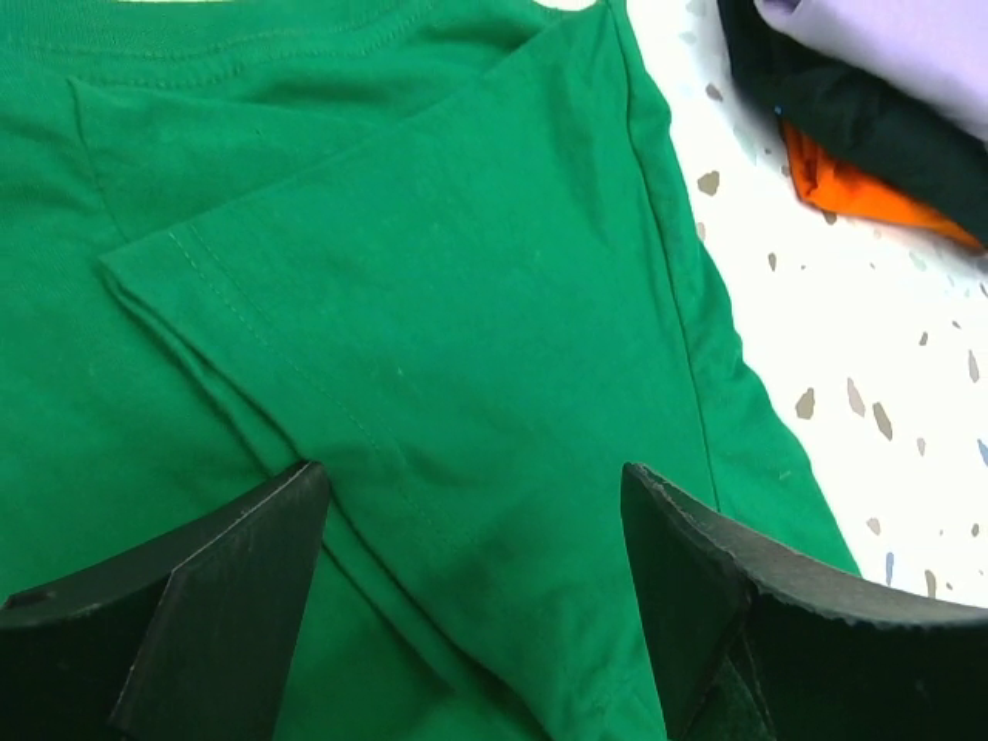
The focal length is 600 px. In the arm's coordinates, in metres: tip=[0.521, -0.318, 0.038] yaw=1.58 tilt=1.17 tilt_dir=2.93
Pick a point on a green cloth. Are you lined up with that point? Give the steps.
Green cloth: at (378, 240)
Where the gripper would land if it went straight down: (443, 481)
Offset right in the image: about -0.022 m
Offset up in the image: about 0.065 m
Image right, in the arm's axes = (cos(yaw), sin(yaw)) = (cos(1.58), sin(1.58)) = (-0.009, 1.000)
Image up, in the arm's axes = (-sin(yaw), cos(yaw)) = (-1.000, -0.009)
Move = offset right * image right + offset up * image up = -0.022 * (-0.009, 1.000) + 0.065 * (-1.000, -0.009) = (-0.065, -0.023) m
Goal = tip + move = (0.521, -0.318) + (-0.065, -0.023) = (0.456, -0.341) m
Length of the move = sqrt((-0.065)^2 + (-0.023)^2) = 0.069 m
Lined up (within 0.02 m)? 0.069 >= 0.02, so no
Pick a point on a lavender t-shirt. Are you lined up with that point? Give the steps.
Lavender t-shirt: at (920, 45)
Where the gripper would land if it went straight down: (443, 481)
Offset right in the image: about 0.182 m
Offset up in the image: about 0.180 m
Image right, in the arm's axes = (cos(yaw), sin(yaw)) = (cos(1.58), sin(1.58)) = (-0.009, 1.000)
Image up, in the arm's axes = (-sin(yaw), cos(yaw)) = (-1.000, -0.009)
Move = offset right * image right + offset up * image up = 0.182 * (-0.009, 1.000) + 0.180 * (-1.000, -0.009) = (-0.182, 0.180) m
Goal = tip + move = (0.521, -0.318) + (-0.182, 0.180) = (0.339, -0.138) m
Length of the move = sqrt((-0.182)^2 + 0.180^2) = 0.256 m
Lined up (within 0.02 m)? 0.256 >= 0.02, so no
